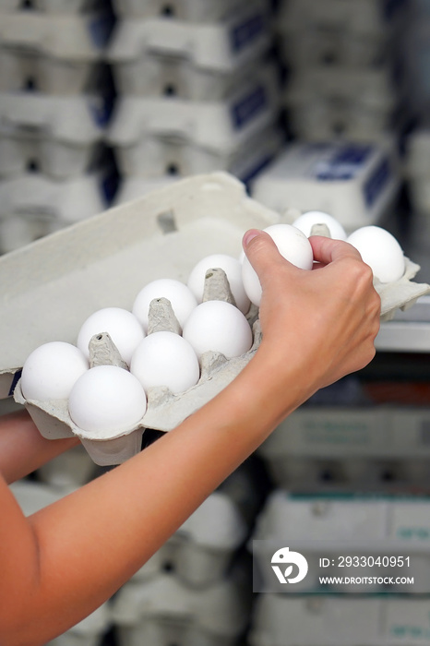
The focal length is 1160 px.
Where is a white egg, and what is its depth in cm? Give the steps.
Position in the image: (287, 249)
Opposite edges: (244, 290), (304, 233)
Size in pixels = sqrt((304 - 244)**2 + (290 - 233)**2) = 83 px
Real size ~ 5.0 cm
Distance from the camera = focal length * real size / size in pixels = 1160 * 5.0 / 83 = 69.9 cm
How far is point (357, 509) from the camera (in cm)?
100.4
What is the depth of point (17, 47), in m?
1.02
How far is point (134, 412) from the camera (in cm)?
67.0
